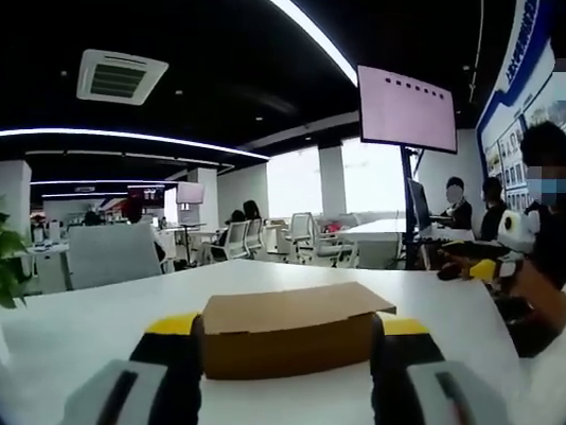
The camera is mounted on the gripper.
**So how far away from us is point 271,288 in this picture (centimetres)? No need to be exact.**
69 cm

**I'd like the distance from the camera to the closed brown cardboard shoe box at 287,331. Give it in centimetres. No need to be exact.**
26 cm

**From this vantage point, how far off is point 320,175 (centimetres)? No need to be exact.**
531 cm

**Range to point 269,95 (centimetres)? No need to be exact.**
321 cm

